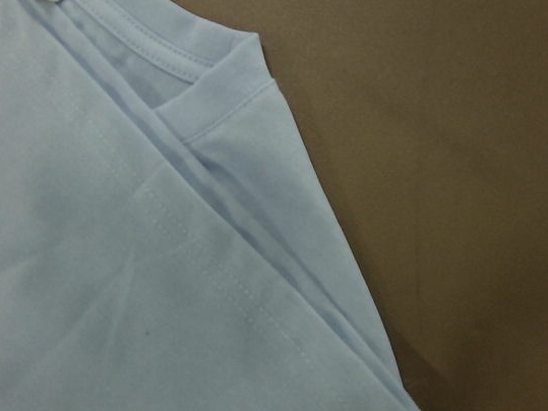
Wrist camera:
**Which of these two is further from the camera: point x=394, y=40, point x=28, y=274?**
Point x=28, y=274.

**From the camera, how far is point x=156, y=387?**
Roughly 7.0 inches.

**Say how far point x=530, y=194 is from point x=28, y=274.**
Roughly 7.5 inches.

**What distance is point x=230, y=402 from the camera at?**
Roughly 6.7 inches.

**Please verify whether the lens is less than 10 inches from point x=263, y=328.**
Yes.

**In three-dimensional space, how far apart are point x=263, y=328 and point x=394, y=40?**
Roughly 4.5 inches.

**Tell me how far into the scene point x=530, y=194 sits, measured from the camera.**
Roughly 6.1 inches.

